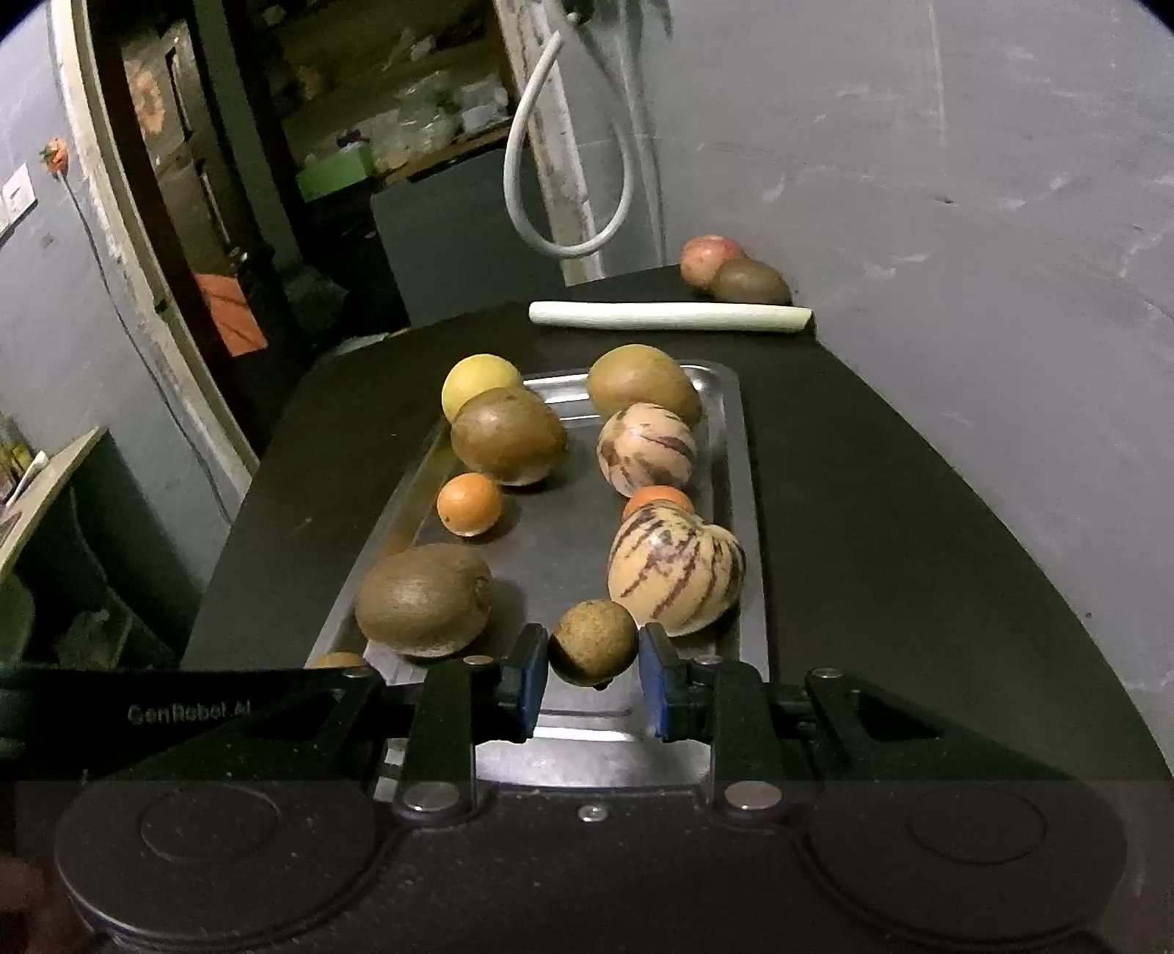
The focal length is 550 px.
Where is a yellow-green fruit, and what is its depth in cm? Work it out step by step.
Pixel: (478, 372)
Opposite edges: (441, 399), (508, 361)
Size in the image = √((508 − 441)² + (399 − 361)²) = 77 px
True size ≈ 5.2 cm
Distance from the camera = focal length × true size ÷ size in the image = 550 × 5.2 ÷ 77 = 37.1 cm
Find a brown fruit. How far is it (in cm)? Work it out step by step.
Pixel: (507, 435)
Opposite edges: (470, 399), (546, 475)
Size in the image = √((546 − 470)² + (475 − 399)²) = 107 px
True size ≈ 6.3 cm
Distance from the camera = focal length × true size ÷ size in the image = 550 × 6.3 ÷ 107 = 32.4 cm
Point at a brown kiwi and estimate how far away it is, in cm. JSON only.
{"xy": [743, 279], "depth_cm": 41.8}
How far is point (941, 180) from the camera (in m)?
0.20
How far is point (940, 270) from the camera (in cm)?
23.2
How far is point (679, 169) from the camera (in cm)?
57.4
